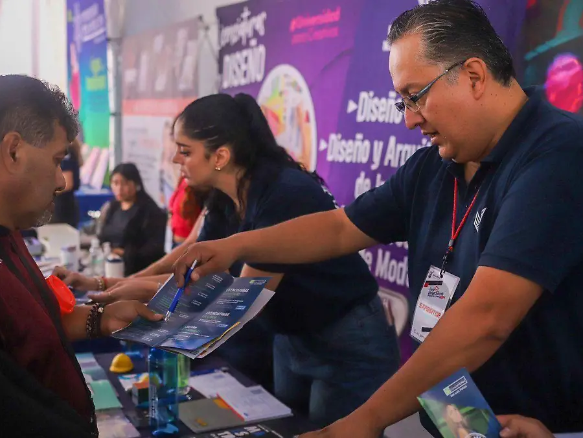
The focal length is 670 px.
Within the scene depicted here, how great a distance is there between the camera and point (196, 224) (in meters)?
3.32

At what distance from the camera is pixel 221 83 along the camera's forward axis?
480 cm

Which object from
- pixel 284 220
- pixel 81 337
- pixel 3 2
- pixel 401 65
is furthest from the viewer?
pixel 3 2

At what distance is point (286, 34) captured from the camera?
3949 mm

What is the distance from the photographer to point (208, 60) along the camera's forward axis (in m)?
5.49

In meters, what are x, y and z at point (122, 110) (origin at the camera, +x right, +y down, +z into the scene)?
(-1.90, -1.22, 7.53)

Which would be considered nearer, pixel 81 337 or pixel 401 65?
pixel 401 65

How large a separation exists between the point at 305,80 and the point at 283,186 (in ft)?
5.64

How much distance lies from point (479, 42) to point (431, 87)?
135 millimetres

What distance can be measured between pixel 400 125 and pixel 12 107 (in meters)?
1.91

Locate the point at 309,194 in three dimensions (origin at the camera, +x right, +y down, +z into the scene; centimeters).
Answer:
(6, -8, 216)

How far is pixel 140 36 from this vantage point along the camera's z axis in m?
6.71

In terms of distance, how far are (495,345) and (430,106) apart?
0.52 m

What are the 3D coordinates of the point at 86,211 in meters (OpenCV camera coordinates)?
(-2.18, -0.08, 7.14)

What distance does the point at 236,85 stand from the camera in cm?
460

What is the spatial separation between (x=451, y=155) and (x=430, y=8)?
316 millimetres

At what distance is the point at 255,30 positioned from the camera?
428 centimetres

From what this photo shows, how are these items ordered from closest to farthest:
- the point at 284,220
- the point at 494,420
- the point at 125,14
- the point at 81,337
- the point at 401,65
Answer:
1. the point at 494,420
2. the point at 401,65
3. the point at 81,337
4. the point at 284,220
5. the point at 125,14

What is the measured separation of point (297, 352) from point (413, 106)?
1059 mm

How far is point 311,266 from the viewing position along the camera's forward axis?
2.14m

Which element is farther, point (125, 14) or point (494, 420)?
point (125, 14)

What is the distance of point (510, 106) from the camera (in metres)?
1.42

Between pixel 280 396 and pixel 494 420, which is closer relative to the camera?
pixel 494 420
